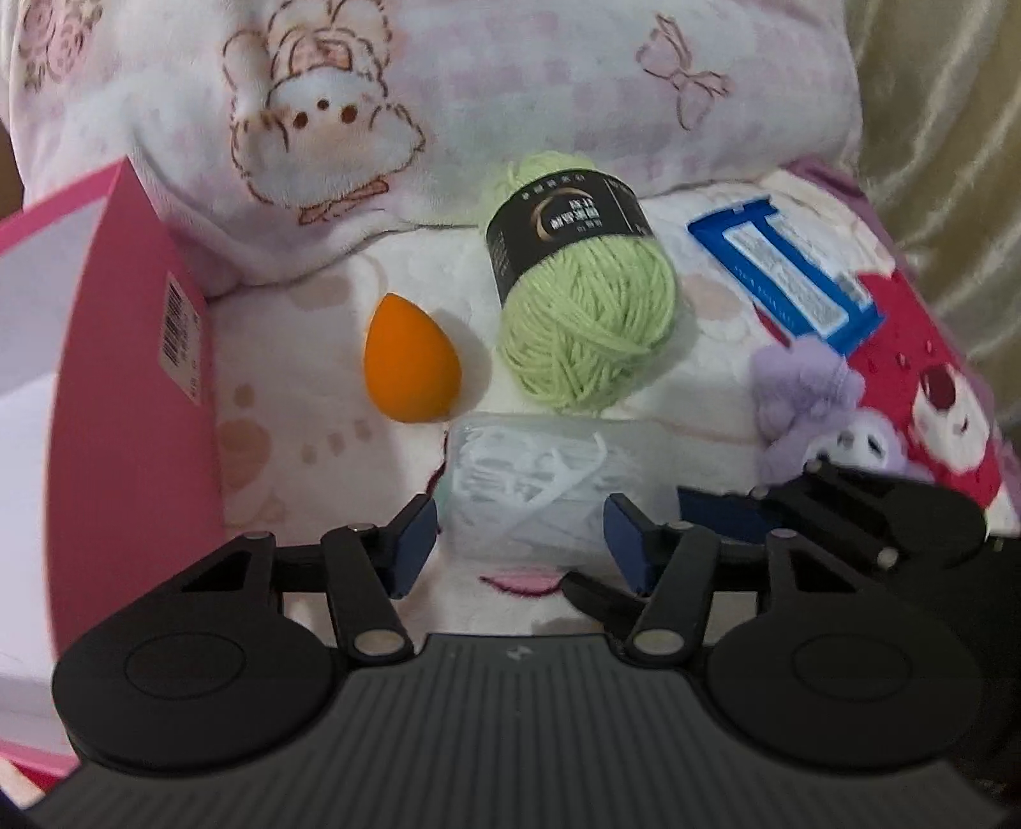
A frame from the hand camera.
Q1. If the orange teardrop sponge were nudged slightly to the left in the image, would the gap between it and the pale green yarn ball in the photo shrink?
A1. No

Q2. To protect a centred gripper from the pink-rimmed box at pixel (140,412), on which side should a bumper pad go, left or right?
A2. Left

Q3. In a 1x2 grid whose cells are indexed by increasing x, which cell contains the pink-rimmed box at pixel (140,412), column 1 or column 0?
A3. Column 0

Q4. To grab the pale green yarn ball from the side while staying clear of the orange teardrop sponge, approach from its left or right side, camera's view?
A4. Right

